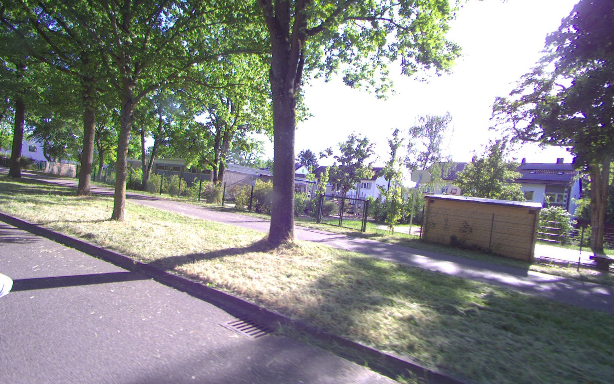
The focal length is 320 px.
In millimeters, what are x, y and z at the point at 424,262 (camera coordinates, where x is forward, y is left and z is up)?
(8609, -3167, -1624)

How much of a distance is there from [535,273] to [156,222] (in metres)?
11.4

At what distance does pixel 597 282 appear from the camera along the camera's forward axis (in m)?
8.46

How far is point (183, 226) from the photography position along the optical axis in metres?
9.69

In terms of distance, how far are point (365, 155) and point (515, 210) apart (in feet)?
111

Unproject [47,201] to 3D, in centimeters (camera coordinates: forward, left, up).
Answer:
(1151, 953, -3)

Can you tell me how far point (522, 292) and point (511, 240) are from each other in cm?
623

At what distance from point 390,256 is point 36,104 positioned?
25424 mm

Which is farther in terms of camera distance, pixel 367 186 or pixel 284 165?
pixel 367 186

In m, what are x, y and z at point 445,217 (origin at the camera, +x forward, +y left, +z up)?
(13.13, -5.71, -0.66)

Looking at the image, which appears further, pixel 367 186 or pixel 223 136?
pixel 367 186

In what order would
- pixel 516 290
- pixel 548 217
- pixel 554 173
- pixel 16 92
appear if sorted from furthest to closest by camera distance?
pixel 554 173 → pixel 548 217 → pixel 16 92 → pixel 516 290

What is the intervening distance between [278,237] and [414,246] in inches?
244

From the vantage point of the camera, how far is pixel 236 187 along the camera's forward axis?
35032 mm

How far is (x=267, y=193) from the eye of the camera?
19136 millimetres

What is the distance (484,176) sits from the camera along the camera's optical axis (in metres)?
32.1

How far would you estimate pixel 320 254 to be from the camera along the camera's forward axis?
272 inches

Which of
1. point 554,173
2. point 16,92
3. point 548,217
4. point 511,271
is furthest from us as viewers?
point 554,173

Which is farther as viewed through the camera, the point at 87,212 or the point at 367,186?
the point at 367,186

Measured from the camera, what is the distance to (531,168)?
4360cm

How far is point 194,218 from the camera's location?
1229 cm

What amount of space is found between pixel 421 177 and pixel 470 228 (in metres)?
5.95

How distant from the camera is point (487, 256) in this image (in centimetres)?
1118
